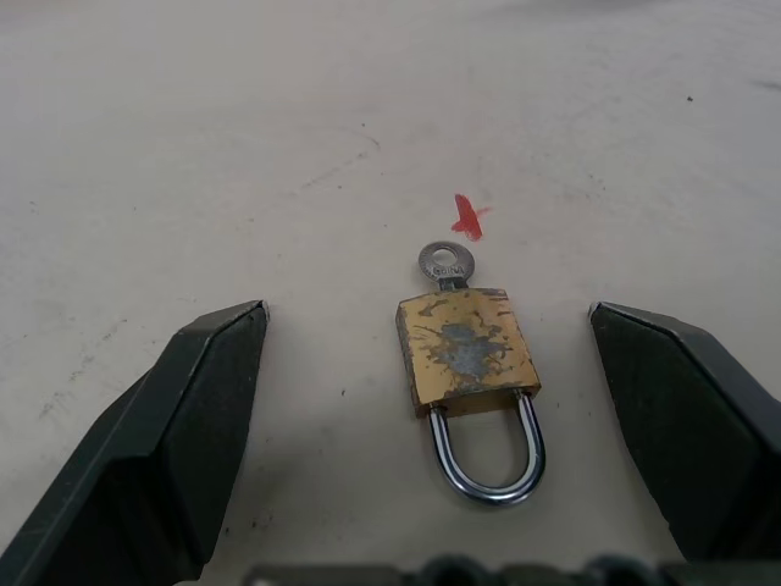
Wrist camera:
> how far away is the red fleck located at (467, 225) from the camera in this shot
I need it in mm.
The depth is 122 mm.
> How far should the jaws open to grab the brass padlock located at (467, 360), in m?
Maybe 0.024 m.
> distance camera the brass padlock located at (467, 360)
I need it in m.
I'd estimate 0.091 m.
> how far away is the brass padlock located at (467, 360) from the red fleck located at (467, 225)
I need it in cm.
roughly 4.4 cm
